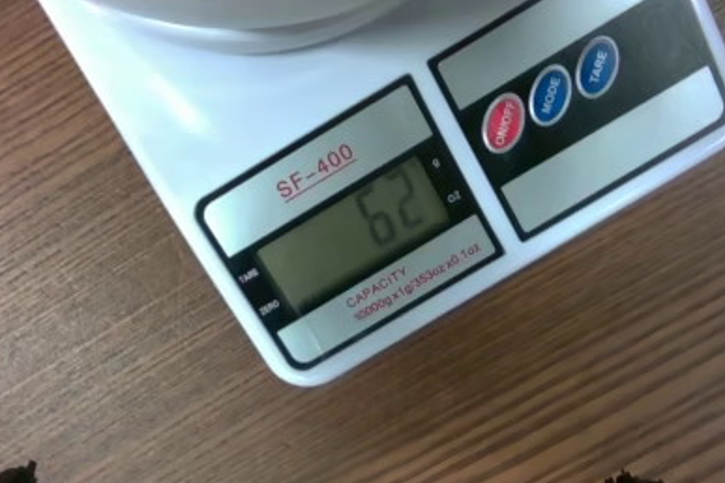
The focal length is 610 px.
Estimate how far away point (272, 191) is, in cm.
16.2
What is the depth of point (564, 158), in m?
0.164
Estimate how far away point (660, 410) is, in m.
0.189
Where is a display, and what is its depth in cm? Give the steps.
Position in the image: (390, 214)
Opposite edges: (277, 285), (434, 188)
Size in the image = sqrt((434 - 277)^2 + (285 - 188)^2) = 185 px
Actual size: about 5.0 cm
Distance from the camera = focal length * actual size / size in the image = 610 * 5.0 / 185 = 16.5 cm
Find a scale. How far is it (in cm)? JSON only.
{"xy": [379, 165], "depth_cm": 16.2}
